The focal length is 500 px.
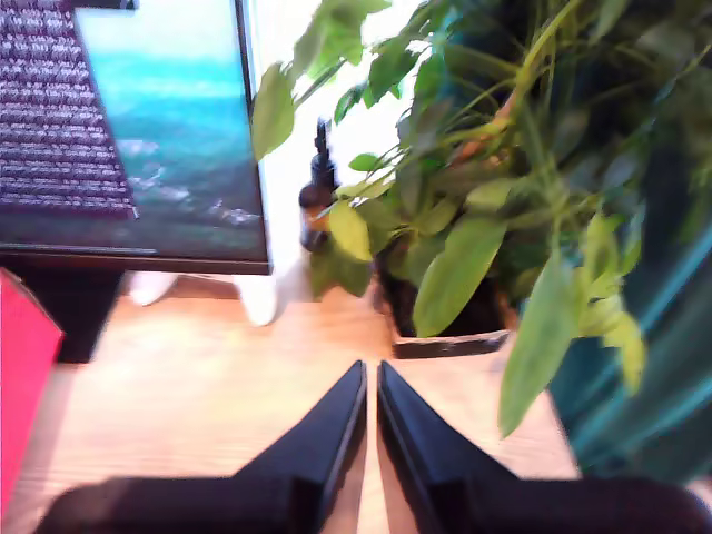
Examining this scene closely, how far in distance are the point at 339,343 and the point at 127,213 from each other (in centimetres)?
24.3

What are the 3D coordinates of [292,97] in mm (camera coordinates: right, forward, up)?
(-50, 357, 120)

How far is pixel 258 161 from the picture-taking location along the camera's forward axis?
1.219 feet

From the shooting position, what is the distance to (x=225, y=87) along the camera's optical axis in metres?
0.332

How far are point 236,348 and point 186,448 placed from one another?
0.355 feet

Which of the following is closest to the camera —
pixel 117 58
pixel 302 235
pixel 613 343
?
pixel 117 58

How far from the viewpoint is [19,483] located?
0.430 metres

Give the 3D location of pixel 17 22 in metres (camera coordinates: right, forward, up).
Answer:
(-0.209, 0.305, 0.148)

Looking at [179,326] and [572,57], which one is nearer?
[572,57]

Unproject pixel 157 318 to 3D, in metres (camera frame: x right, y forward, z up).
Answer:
(-0.220, 0.545, -0.056)

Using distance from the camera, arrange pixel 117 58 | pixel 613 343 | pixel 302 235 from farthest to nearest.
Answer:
pixel 302 235 → pixel 613 343 → pixel 117 58

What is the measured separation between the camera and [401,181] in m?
0.373

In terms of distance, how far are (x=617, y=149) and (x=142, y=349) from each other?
0.466 meters

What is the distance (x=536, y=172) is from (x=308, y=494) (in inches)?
12.62

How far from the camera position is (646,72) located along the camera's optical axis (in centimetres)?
36.6

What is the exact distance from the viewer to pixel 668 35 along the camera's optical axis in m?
0.344

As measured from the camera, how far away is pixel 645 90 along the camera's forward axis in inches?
14.74

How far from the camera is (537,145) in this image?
345 mm

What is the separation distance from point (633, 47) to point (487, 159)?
0.127 metres

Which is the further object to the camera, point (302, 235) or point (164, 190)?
point (302, 235)

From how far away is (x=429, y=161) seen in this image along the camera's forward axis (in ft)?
1.198

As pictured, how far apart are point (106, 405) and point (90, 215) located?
18.9 centimetres

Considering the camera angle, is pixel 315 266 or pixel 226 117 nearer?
pixel 226 117
